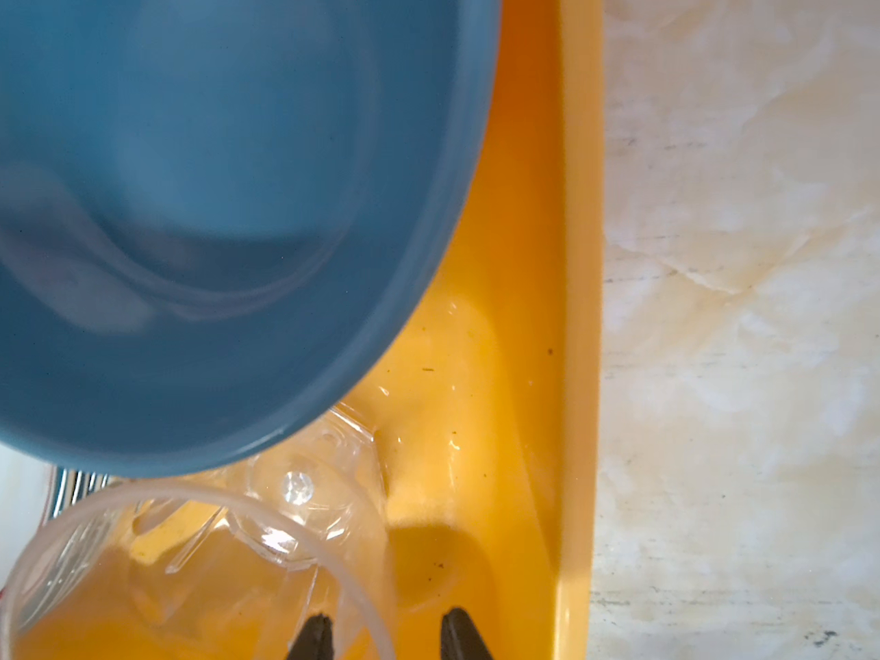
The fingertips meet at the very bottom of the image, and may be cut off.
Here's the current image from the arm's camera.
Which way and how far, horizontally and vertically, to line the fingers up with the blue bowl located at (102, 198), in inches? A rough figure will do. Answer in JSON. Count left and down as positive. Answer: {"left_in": 2, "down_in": -3}
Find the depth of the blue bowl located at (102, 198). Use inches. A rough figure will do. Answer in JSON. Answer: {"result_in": 4}
